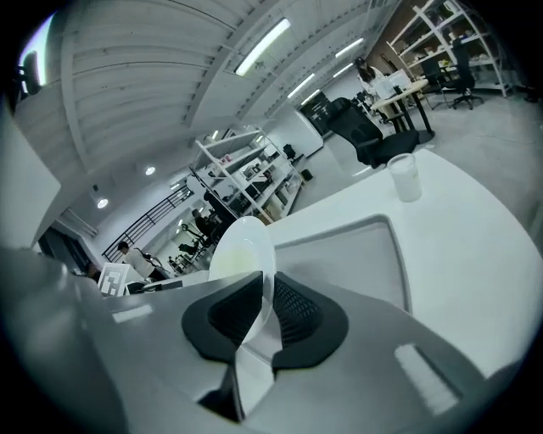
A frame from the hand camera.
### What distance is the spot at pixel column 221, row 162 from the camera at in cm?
~184 cm

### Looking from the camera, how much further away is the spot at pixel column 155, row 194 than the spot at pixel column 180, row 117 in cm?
~366 cm

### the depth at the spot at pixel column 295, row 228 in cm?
~42 cm

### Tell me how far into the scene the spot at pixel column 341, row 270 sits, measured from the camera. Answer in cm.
~18 cm

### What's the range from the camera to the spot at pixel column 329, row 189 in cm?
~207 cm

